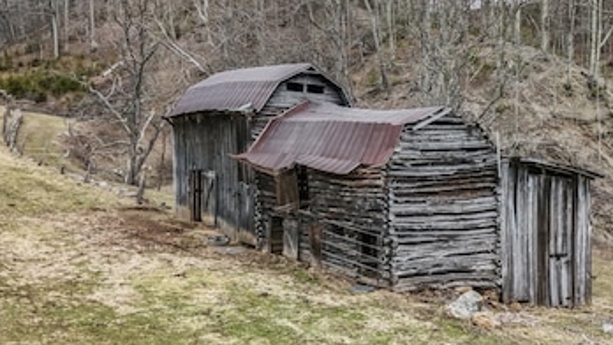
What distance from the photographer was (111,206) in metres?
25.8

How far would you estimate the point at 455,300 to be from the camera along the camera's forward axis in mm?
16132

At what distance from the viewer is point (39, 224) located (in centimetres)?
2173

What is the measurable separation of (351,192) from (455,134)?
3.07 m

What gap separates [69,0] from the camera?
7424 cm

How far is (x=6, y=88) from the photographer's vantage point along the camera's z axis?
171 ft

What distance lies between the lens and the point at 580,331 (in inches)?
593

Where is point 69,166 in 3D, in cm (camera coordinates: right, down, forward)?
(-1204, -35, 3487)

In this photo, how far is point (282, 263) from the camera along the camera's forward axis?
64.8 feet

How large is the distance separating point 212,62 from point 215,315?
94.5 ft

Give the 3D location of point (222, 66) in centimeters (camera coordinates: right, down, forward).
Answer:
(-502, -645, 4048)

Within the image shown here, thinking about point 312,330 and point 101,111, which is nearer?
point 312,330

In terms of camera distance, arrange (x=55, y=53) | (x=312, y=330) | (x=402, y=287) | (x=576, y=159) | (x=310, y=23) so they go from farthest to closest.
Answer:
(x=55, y=53) > (x=310, y=23) > (x=576, y=159) > (x=402, y=287) > (x=312, y=330)

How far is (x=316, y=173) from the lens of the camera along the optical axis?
1871 cm

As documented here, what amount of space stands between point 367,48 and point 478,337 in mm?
36208

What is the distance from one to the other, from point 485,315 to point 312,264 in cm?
553

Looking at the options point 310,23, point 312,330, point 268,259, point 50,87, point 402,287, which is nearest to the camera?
point 312,330

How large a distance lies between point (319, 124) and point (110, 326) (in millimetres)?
8537

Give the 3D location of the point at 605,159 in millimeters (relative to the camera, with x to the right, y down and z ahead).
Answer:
(15408, -681, 34017)

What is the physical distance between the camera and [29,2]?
74449 millimetres

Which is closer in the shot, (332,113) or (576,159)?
(332,113)

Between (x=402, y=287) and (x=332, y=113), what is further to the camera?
(x=332, y=113)

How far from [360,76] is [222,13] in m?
9.94
